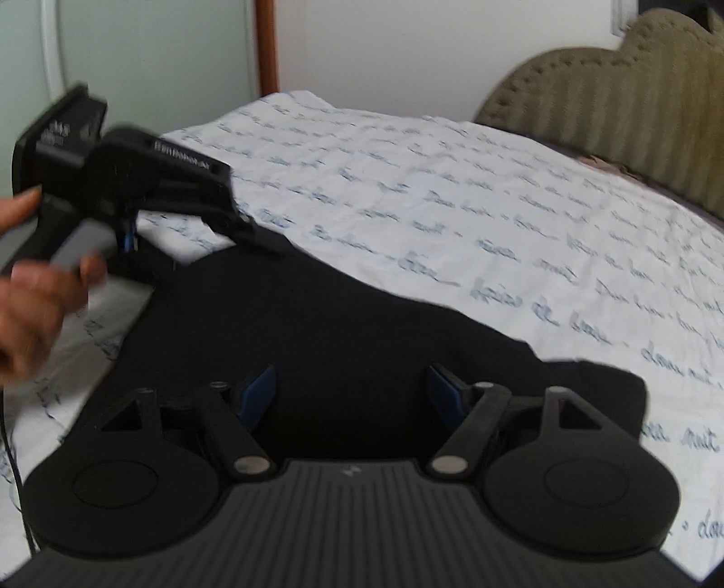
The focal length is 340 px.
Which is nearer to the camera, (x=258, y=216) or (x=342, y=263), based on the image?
(x=342, y=263)

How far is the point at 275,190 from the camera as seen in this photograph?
402 mm

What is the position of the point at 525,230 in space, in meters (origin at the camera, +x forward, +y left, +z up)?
(0.321, -0.171, 0.075)

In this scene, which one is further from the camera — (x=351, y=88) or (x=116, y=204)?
(x=351, y=88)

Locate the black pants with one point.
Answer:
(344,335)

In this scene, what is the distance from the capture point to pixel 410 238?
1.018ft

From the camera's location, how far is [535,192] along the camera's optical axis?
39.4cm

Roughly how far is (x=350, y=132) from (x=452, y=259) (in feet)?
1.28

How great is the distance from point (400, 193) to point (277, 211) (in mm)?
145

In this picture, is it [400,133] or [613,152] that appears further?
[613,152]

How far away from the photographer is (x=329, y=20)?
81.7 cm

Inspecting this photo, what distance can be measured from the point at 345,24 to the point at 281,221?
0.93 metres

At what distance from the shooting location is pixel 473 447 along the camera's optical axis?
65 mm

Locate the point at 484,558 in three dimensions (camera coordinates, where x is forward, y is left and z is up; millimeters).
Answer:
(36, -18, -37)

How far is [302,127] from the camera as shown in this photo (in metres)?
0.59

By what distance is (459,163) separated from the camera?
1.489 feet

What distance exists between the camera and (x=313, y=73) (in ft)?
3.15

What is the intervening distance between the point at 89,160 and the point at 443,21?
0.97m

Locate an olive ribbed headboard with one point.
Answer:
(625, 91)
